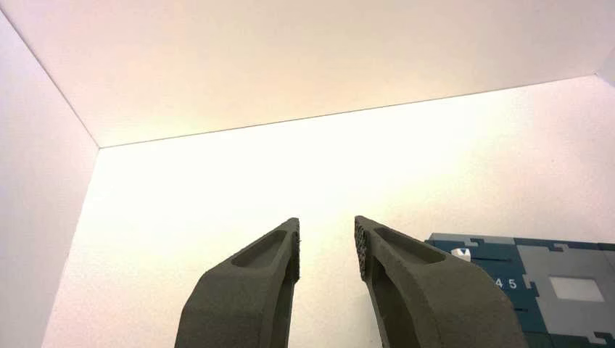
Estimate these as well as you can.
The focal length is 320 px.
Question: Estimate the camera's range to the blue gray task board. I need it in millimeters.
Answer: 338 millimeters.

